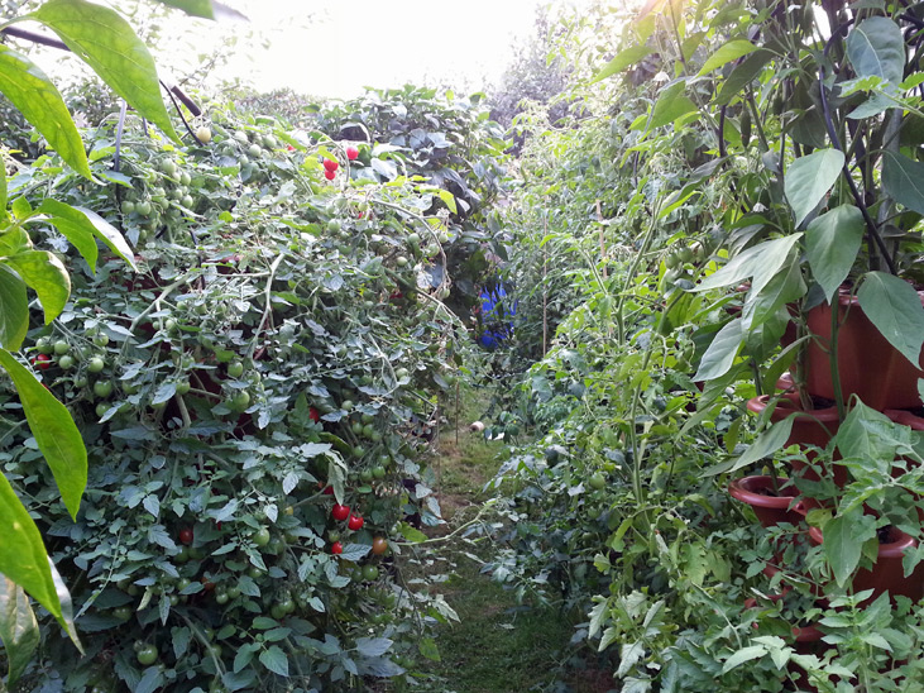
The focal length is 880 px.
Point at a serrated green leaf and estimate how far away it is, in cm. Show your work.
Position in the image: (86, 226)
Edges: (42, 202), (137, 267)
Span in pixels = √((137 - 42)² + (267 - 202)²) = 115 px
Actual span ≈ 10.4 cm
Depth = focal length × actual span / span in pixels = 880 × 10.4 / 115 = 79.6 cm
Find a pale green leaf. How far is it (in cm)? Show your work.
Position in the image: (833, 245)
Edges: (826, 297), (843, 205)
Span in pixels = √((843 - 826)² + (297 - 205)²) = 94 px
Actual span ≈ 11.0 cm
Depth = focal length × actual span / span in pixels = 880 × 11.0 / 94 = 103.0 cm
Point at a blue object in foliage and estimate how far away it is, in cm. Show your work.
Position in the image: (496, 318)
Edges: (493, 348), (498, 283)
Span in pixels = √((498 - 493)² + (348 - 283)²) = 65 px
Actual span ≈ 27.2 cm
Depth = focal length × actual span / span in pixels = 880 × 27.2 / 65 = 368.2 cm
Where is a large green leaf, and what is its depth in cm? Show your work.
Position in the image: (752, 264)
Edges: (694, 290), (802, 234)
Span in pixels = √((802 - 694)² + (290 - 234)²) = 122 px
Actual span ≈ 14.9 cm
Depth = focal length × actual span / span in pixels = 880 × 14.9 / 122 = 107.5 cm
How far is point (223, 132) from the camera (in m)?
1.876
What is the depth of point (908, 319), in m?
1.010
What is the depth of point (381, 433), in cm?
165.7
